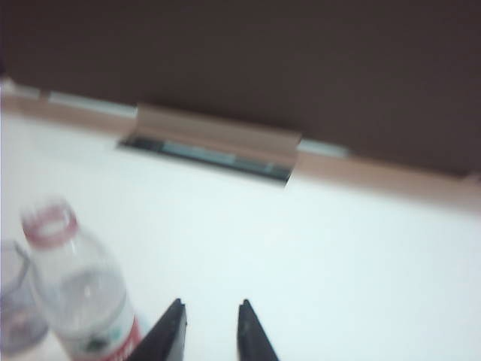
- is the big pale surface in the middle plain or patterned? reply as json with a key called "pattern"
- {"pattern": "plain"}
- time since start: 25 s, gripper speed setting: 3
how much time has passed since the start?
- 25 seconds
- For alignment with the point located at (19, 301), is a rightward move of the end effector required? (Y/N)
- N.
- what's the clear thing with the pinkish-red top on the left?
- it looks like a clear plastic bottle with a pinkish-red cap.
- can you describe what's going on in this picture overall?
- it's a blurry view of a pale white surface with a dark area across the top. a clear bottle and another see-through item sit at the left, and two dark gripper tips poke up from the bottom. there's also a long dark strip near the far edge of the surface.
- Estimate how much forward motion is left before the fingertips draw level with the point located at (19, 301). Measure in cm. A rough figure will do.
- 16 cm.
